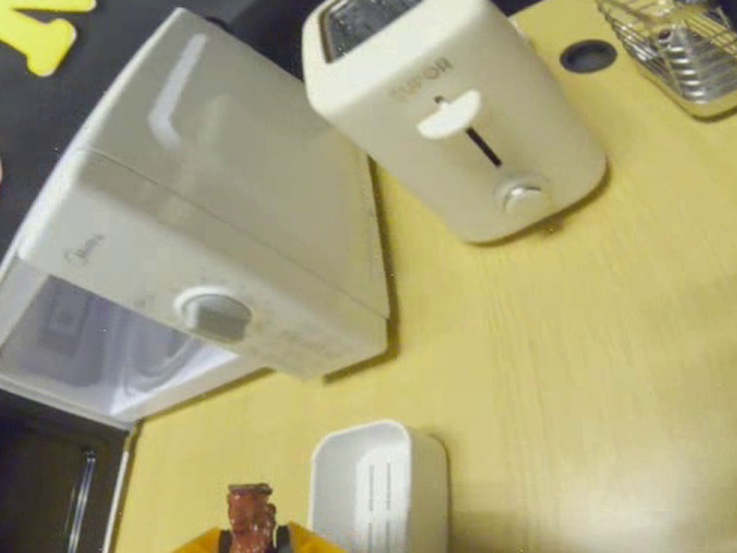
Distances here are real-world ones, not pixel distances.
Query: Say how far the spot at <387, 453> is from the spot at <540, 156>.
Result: 22.2 centimeters
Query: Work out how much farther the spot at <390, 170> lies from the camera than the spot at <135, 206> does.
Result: 8.6 centimeters
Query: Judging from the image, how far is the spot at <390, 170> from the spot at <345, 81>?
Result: 6.9 centimeters
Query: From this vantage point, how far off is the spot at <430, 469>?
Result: 24.2 centimeters
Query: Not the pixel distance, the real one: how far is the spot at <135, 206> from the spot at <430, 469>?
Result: 21.7 centimeters
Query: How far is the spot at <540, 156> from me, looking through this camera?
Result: 26.2 centimeters
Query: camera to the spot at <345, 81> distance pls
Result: 24.8 centimeters
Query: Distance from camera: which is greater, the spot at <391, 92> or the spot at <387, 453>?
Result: the spot at <387, 453>
